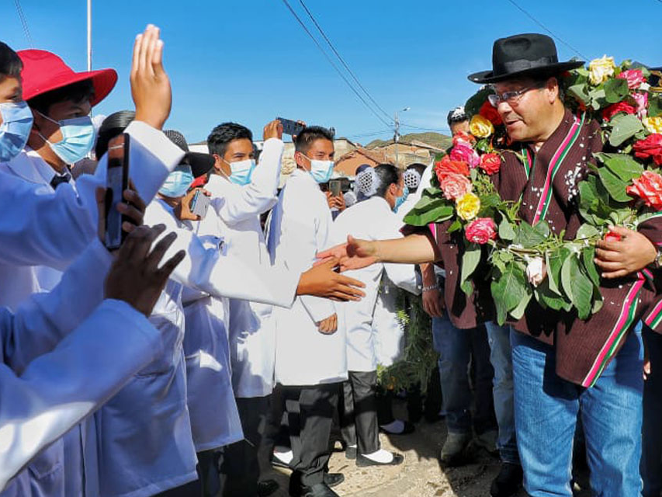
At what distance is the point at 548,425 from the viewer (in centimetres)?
324

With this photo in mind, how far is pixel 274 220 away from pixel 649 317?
2938 mm

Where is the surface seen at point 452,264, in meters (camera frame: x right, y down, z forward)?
(0.58, 0.08, 3.28)

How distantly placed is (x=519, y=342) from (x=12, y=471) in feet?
8.28

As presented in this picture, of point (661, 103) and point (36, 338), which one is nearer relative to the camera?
point (36, 338)

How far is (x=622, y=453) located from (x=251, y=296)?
1.84m

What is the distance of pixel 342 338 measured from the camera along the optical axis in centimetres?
535

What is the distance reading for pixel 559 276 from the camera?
2922 mm

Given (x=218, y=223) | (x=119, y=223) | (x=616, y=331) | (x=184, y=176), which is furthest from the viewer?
(x=218, y=223)

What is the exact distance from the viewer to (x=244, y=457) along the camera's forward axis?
14.2 ft

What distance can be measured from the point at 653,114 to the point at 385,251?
4.60 ft

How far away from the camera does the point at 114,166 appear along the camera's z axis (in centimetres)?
180

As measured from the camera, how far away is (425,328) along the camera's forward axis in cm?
626

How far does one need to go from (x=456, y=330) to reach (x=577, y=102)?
2.75m

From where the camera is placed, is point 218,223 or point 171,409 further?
point 218,223

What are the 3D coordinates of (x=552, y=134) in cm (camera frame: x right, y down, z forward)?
(105, -54, 321)

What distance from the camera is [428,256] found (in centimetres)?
335

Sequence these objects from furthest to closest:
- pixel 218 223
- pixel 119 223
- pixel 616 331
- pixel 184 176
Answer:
pixel 218 223 → pixel 184 176 → pixel 616 331 → pixel 119 223

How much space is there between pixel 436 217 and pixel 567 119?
77 centimetres

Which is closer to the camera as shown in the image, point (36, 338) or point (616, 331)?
point (36, 338)

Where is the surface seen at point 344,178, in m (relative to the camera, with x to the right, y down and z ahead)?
(0.20, -1.07, 10.51)

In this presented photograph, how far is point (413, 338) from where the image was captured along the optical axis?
20.6ft

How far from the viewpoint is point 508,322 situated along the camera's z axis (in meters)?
3.22
